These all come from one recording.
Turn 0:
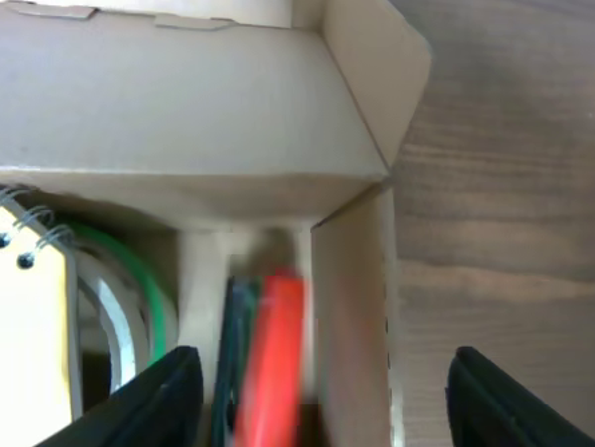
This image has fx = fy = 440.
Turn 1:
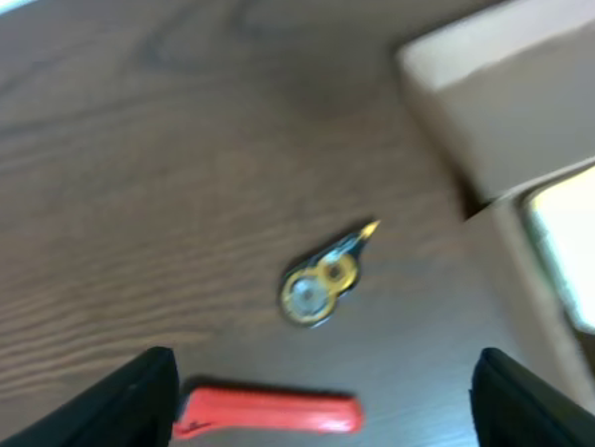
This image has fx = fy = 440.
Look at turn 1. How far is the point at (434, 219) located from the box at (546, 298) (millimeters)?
I get 123 mm.
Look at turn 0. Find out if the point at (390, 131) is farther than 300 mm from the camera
nope
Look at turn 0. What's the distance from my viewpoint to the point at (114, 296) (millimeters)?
About 133 mm.
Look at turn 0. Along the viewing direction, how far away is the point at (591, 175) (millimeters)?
Around 258 mm.
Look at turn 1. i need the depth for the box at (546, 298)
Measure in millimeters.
217 mm, roughly.
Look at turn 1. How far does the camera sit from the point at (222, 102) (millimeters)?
Estimated at 376 mm.
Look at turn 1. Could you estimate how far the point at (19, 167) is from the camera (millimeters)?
Depth: 407 mm.
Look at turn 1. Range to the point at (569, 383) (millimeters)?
212 mm.
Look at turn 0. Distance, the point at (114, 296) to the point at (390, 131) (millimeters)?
The distance is about 97 mm.
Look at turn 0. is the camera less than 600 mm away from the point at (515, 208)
yep
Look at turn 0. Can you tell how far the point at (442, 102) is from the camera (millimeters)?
Estimated at 247 mm.
